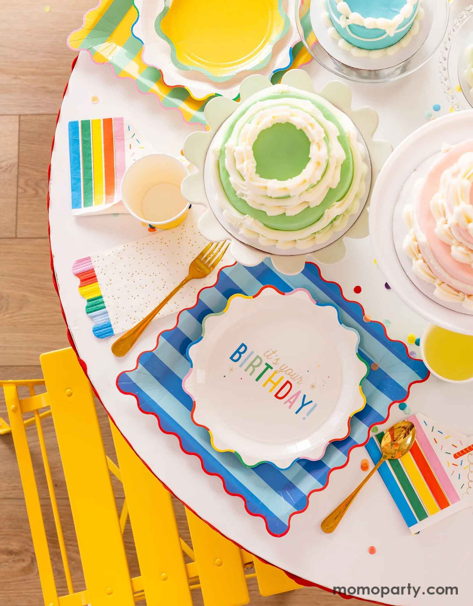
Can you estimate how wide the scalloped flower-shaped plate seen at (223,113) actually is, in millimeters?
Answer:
229 millimeters
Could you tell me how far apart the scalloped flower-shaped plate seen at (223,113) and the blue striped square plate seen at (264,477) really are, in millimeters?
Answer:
440 millimeters
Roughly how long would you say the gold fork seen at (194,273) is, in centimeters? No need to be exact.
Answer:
20 centimeters
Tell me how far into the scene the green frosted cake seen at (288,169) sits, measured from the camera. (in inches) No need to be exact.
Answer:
29 inches
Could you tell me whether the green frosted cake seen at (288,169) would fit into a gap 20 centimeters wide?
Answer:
yes
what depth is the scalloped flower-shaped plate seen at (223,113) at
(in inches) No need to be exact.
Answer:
31 inches
